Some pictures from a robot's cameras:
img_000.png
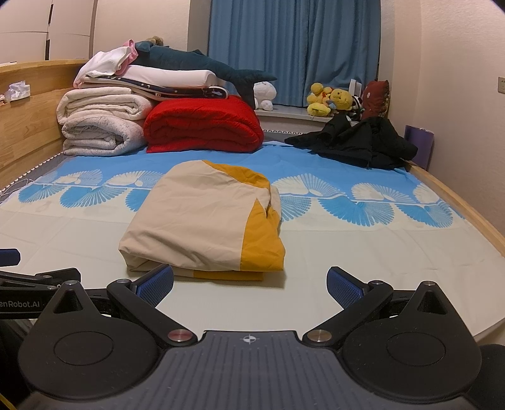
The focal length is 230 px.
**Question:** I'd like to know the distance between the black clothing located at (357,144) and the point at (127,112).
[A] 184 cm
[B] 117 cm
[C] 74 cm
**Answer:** B

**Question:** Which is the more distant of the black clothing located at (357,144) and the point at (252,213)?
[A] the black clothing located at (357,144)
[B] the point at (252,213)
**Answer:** A

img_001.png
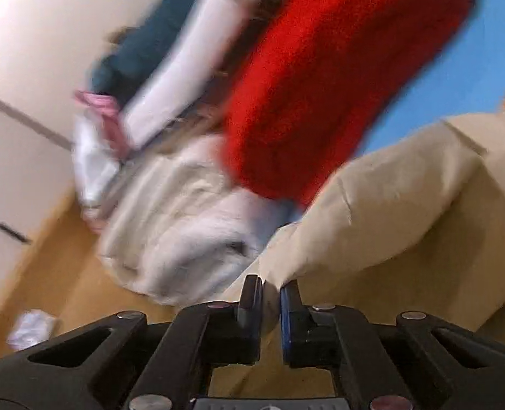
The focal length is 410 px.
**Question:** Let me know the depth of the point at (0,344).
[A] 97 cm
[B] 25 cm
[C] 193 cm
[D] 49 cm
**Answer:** A

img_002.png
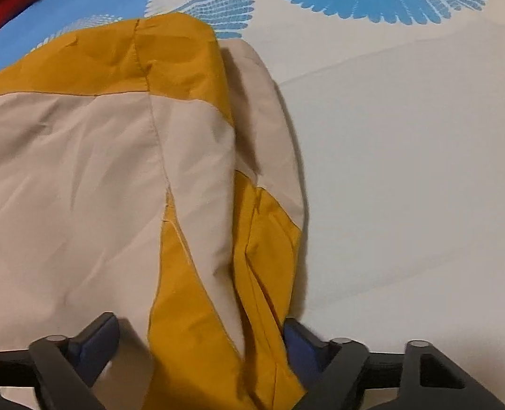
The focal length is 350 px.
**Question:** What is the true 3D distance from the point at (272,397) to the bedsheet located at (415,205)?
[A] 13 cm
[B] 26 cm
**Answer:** A

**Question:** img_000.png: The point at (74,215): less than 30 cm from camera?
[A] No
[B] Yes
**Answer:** A

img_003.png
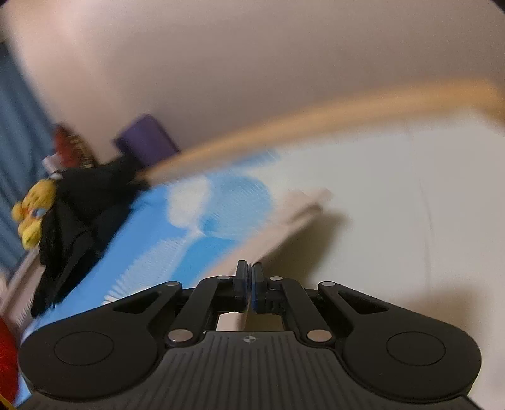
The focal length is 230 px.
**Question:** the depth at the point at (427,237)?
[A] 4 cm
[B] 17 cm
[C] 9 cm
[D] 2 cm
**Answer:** B

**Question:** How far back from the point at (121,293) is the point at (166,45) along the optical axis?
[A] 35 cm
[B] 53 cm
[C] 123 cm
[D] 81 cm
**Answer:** A

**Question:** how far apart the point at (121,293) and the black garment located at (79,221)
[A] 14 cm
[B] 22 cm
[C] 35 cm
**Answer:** C

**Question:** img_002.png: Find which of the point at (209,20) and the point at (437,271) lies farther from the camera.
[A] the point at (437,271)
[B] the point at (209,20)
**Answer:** B

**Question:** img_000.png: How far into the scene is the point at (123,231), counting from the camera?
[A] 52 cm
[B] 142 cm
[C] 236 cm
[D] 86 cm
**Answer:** A

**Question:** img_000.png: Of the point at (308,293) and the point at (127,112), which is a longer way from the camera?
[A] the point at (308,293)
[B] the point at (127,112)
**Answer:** B

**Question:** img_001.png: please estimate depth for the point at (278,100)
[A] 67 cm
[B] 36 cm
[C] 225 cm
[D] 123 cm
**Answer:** A

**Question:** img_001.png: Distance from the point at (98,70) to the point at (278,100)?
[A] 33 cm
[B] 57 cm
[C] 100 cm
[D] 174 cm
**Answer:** B

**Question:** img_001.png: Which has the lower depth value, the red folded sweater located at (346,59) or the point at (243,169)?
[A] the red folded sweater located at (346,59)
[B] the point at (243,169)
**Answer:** A

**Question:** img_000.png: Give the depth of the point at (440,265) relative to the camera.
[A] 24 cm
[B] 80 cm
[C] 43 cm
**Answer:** C

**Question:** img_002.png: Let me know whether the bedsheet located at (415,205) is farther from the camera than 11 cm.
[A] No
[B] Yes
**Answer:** B

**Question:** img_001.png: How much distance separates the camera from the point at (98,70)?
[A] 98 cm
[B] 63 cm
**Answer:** A

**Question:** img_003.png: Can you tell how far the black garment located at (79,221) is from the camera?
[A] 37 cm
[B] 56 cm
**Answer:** B

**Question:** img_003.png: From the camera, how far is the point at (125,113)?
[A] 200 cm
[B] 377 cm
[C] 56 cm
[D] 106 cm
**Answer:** D

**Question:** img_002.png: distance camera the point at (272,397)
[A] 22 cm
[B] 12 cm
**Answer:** B

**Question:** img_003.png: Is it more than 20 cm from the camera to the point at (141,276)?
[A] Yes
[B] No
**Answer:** A

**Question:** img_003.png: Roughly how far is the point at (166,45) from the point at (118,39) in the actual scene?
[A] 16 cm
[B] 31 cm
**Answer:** B

